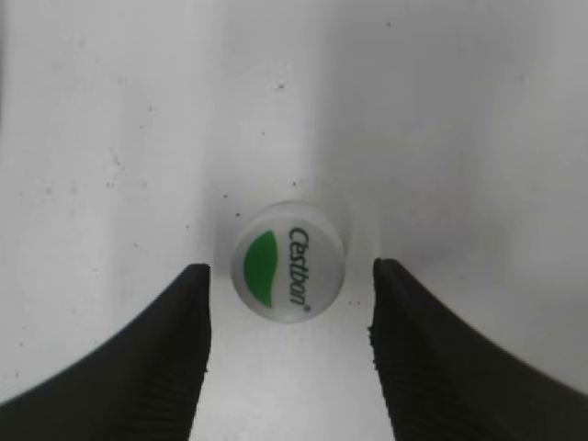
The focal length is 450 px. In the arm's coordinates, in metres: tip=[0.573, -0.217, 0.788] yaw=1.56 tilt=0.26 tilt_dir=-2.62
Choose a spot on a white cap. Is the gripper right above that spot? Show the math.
White cap: at (287, 262)
Going straight down, the gripper lands at: (291, 298)
Gap right in the picture ≈ 0.000 m
Gap up in the picture ≈ 0.013 m
Picture right, in the arm's axes = (cos(yaw), sin(yaw)) = (cos(1.56), sin(1.56)) = (0.011, 1.000)
Picture up, in the arm's axes = (-sin(yaw), cos(yaw)) = (-1.000, 0.011)
Move = gap right × picture right + gap up × picture up = 0.000 × (0.011, 1.000) + 0.013 × (-1.000, 0.011) = (-0.013, 0.000) m
Goal = tip + move = (0.573, -0.217) + (-0.013, 0.000) = (0.560, -0.217) m
Distance to move = √((-0.013)² + 0.000²) = 0.013 m
Lined up (within 0.02 m)? 0.013 < 0.02, so yes
